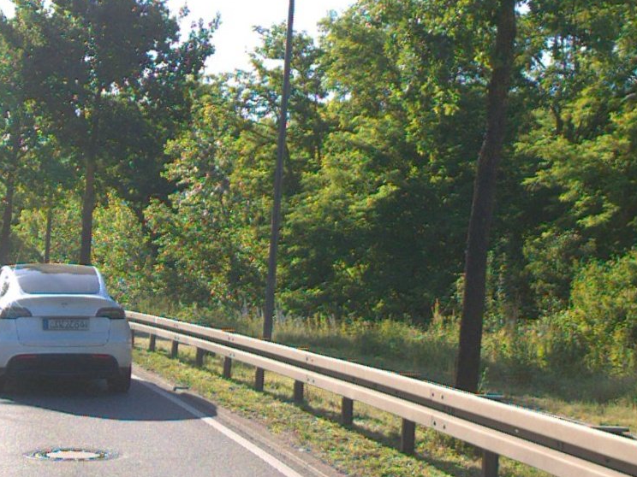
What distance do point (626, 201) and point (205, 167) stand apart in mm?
16178

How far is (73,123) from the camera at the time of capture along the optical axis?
3418cm

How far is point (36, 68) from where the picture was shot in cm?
3304

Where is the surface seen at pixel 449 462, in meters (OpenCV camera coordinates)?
(1.03, 1.69, 11.10)

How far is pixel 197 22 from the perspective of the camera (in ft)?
117

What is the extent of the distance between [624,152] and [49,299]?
23223 millimetres

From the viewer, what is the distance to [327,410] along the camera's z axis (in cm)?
1481

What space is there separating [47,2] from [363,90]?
1501 cm

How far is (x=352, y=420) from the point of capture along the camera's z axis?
45.1 ft

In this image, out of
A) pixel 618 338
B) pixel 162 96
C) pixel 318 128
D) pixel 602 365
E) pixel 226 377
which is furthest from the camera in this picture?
pixel 318 128

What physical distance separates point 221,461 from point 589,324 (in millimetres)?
17458

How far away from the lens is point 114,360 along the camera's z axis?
16.6 meters

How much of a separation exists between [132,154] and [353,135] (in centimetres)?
1111

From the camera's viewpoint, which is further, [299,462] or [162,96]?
[162,96]

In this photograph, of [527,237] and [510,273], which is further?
[527,237]

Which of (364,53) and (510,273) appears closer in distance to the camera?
(510,273)

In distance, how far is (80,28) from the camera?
109 ft

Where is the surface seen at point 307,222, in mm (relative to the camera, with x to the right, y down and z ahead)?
(-344, -459, 42065)

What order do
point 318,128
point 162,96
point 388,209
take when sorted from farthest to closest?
1. point 318,128
2. point 388,209
3. point 162,96

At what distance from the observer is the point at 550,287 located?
35.4 m

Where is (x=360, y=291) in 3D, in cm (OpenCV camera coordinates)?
(125, 155, 4217)

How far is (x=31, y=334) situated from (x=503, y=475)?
763 cm

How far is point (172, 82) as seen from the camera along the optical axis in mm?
34407
